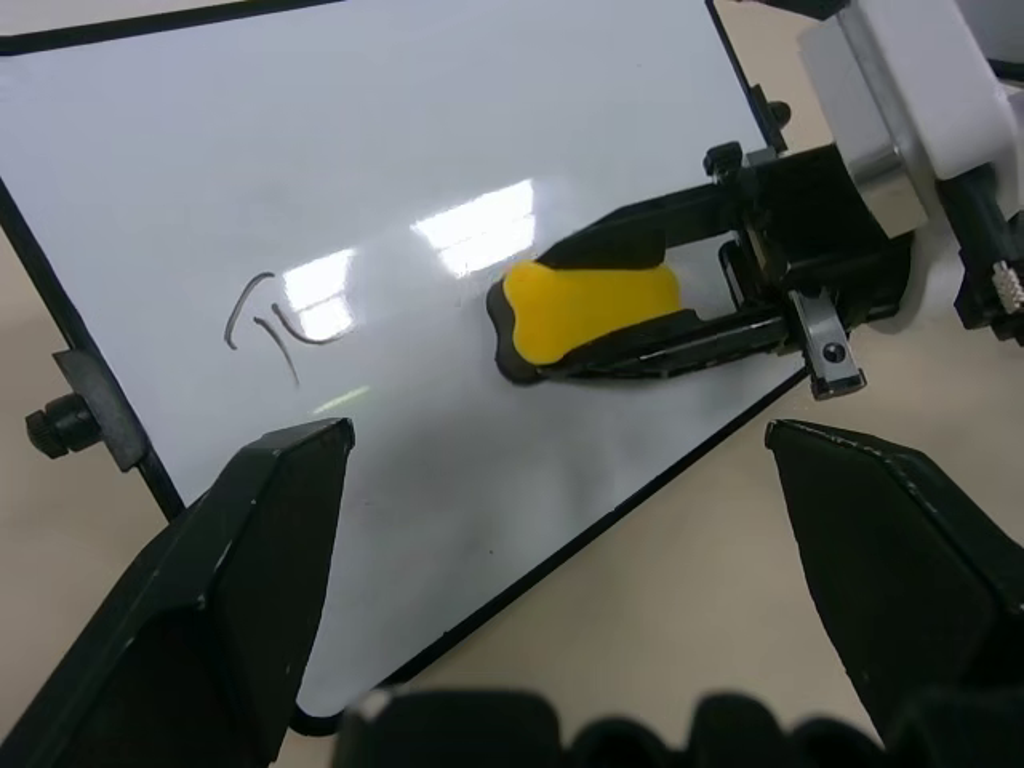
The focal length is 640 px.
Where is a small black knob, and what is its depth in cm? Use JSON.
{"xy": [61, 428], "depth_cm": 14.3}
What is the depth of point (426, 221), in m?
0.199
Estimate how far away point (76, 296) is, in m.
0.152
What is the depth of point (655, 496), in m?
0.237
